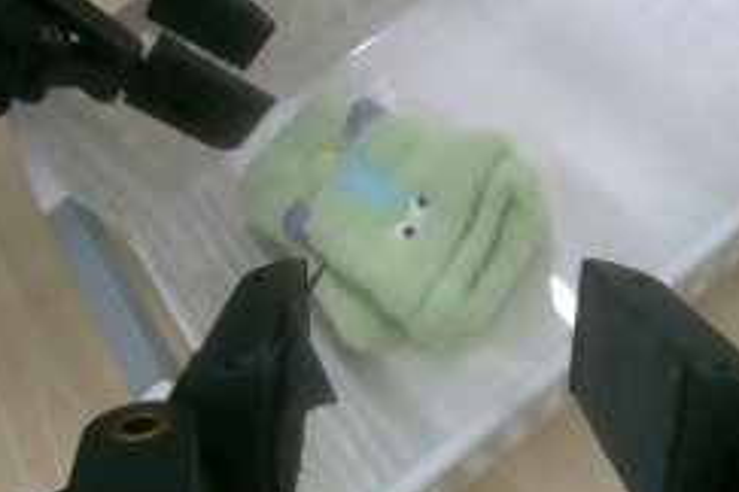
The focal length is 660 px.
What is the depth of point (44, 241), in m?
0.32
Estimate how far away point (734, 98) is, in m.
0.26
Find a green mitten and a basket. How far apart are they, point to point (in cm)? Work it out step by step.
Green mitten: at (402, 198), depth: about 22.6 cm
Basket: at (704, 44), depth: about 26.9 cm
Gap across the image: about 14.2 cm
Depth gap = 26.9 - 22.6 = 4.3 cm
Total distance = sqrt(gap across the image^2 + depth gap^2) = sqrt(14.2^2 + 4.3^2) = 14.8 cm
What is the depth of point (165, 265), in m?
0.25
